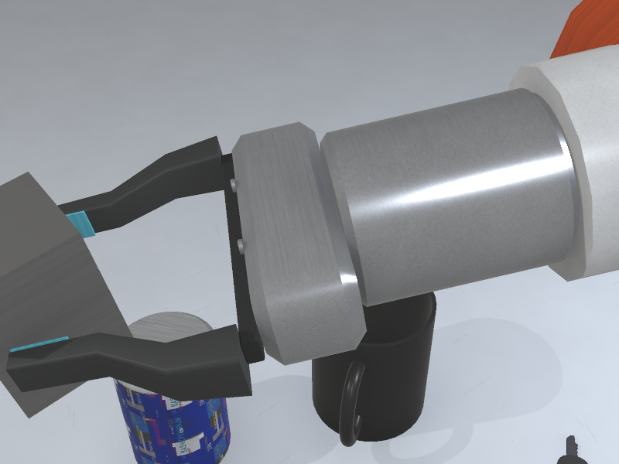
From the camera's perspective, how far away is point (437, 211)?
9.09 inches

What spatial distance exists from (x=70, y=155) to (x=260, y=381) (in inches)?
16.97

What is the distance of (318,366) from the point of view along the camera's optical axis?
0.546 m

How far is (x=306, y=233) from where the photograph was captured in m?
0.233

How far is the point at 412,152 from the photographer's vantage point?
23.5 cm

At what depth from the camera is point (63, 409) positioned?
1.940 feet

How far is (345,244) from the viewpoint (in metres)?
0.233

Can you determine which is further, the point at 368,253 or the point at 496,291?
the point at 496,291

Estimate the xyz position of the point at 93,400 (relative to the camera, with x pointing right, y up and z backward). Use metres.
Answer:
(-0.177, -0.138, -0.598)

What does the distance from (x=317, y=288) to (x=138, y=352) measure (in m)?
0.058

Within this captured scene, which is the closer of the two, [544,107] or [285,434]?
[544,107]

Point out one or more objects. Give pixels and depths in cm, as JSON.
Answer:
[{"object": "mug", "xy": [378, 373], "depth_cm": 51.4}]

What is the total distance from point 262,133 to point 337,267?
0.082 meters

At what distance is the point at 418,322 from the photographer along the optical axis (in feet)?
1.876

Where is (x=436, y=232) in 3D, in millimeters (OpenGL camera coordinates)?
(40, 0, -232)

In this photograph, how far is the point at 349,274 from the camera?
221 mm

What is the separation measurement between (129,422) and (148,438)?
0.018 meters

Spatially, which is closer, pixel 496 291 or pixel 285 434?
pixel 285 434
